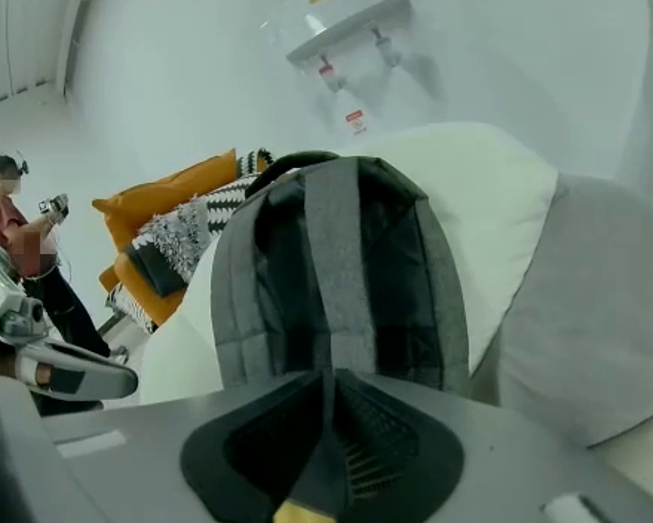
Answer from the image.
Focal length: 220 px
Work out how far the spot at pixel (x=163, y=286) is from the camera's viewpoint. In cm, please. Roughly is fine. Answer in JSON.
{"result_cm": 47}
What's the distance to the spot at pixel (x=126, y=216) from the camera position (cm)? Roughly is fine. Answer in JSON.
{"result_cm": 47}
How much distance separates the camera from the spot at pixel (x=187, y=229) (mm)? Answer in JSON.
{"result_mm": 523}
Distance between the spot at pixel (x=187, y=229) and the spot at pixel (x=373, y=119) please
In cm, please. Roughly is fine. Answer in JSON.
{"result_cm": 50}
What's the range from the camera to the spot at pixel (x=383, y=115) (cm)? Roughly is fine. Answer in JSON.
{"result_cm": 37}
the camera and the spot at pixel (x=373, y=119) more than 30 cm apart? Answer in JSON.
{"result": true}
